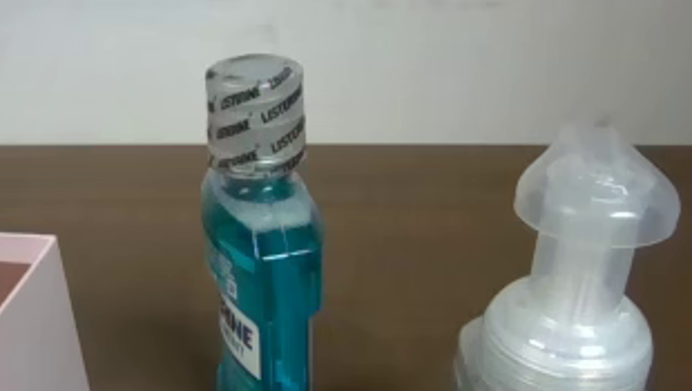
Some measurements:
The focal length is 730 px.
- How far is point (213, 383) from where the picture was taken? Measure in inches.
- 13.9 in
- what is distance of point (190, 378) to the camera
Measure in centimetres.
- 35.7 cm
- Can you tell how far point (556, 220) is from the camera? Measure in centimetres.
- 17.9 cm
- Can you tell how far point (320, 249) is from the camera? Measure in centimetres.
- 23.5 cm
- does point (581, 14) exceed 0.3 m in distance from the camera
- yes
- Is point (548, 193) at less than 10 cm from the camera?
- no
